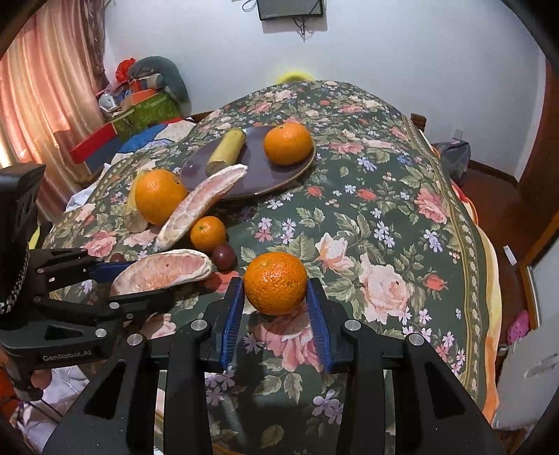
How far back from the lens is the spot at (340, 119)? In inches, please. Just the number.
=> 16.3
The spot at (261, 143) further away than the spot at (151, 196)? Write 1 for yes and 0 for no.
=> 1
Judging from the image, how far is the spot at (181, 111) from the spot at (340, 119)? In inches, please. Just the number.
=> 65.7
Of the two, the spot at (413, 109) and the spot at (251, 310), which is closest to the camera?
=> spot at (251, 310)
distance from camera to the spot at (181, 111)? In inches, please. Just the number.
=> 60.6
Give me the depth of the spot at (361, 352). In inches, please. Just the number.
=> 2.4
